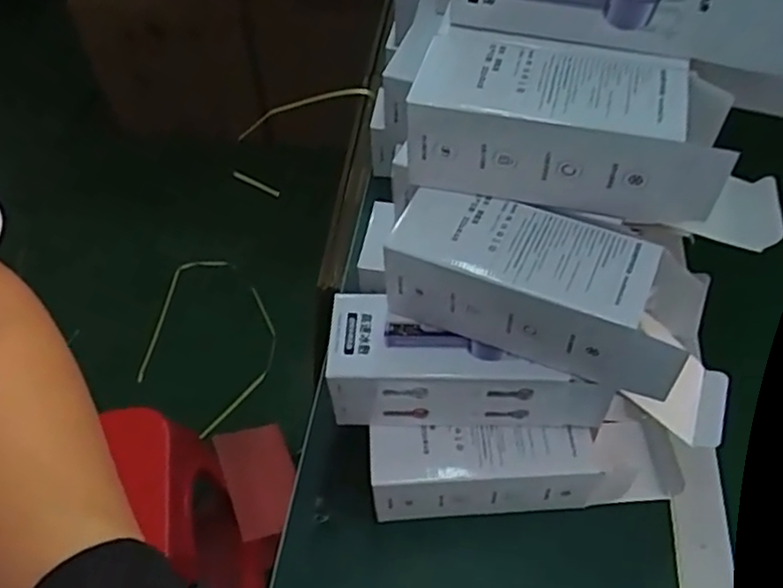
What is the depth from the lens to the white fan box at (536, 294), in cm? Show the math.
Edges: (384, 257), (687, 351)
True size across the view: about 20.8 cm
Size in pixels = sqrt((687 - 384)^2 + (351 - 257)^2) = 317 px
Focal length: about 690 px
Distance = focal length * true size / size in pixels = 690 * 20.8 / 317 = 45.3 cm
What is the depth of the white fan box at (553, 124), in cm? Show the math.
Edges: (406, 100), (738, 157)
True size across the view: about 21.7 cm
Size in pixels = sqrt((738 - 406)^2 + (157 - 100)^2) = 337 px
Distance = focal length * true size / size in pixels = 690 * 21.7 / 337 = 44.4 cm
